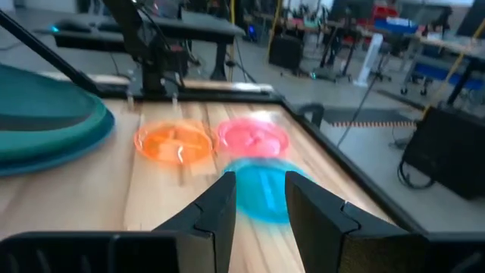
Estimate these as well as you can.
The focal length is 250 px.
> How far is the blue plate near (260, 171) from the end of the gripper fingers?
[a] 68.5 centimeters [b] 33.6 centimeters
b
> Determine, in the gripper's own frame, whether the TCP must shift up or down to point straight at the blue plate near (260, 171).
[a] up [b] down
b
